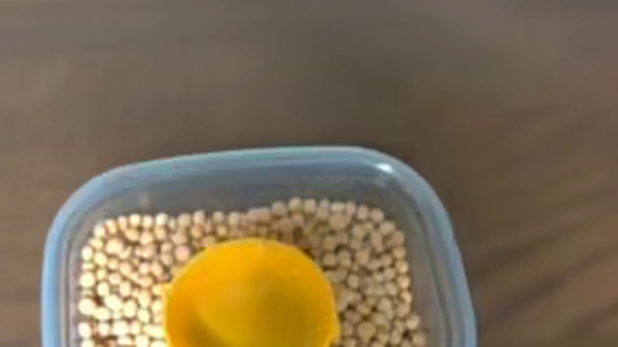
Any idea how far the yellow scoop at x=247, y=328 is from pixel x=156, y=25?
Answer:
About 215 mm
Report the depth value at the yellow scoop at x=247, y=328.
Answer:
About 269 mm
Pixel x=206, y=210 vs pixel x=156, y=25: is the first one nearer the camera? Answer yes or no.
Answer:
Yes
